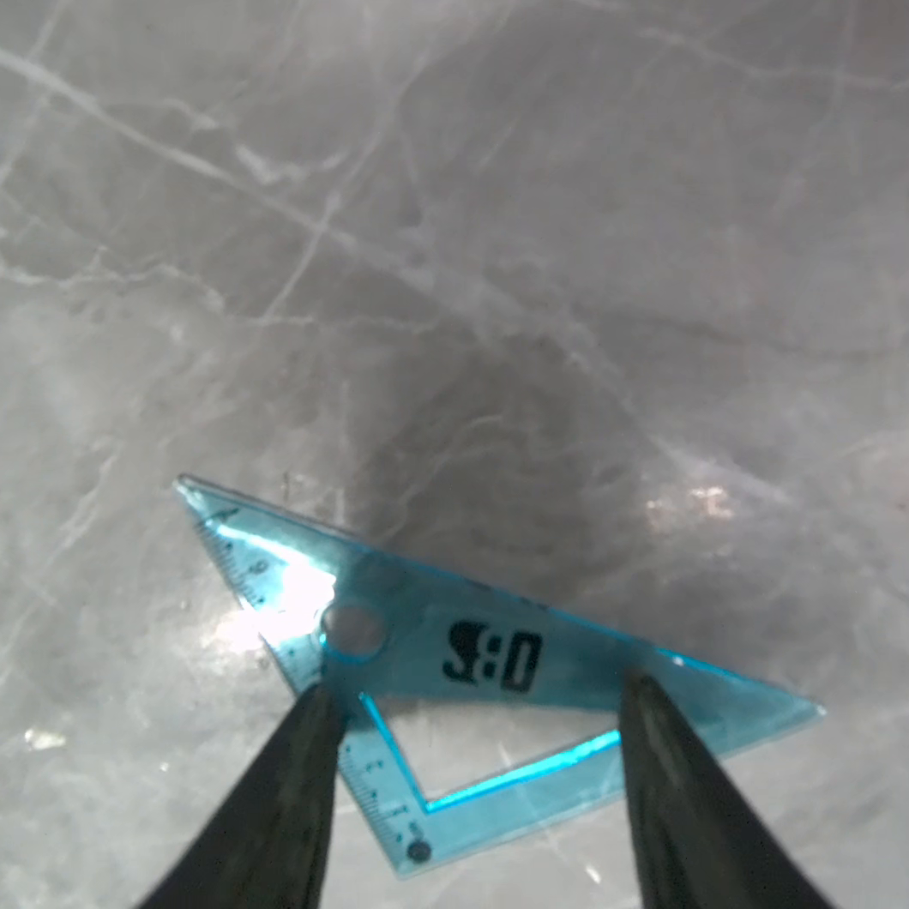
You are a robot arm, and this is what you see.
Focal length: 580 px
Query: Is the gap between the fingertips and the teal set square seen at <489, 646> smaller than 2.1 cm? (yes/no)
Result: Yes
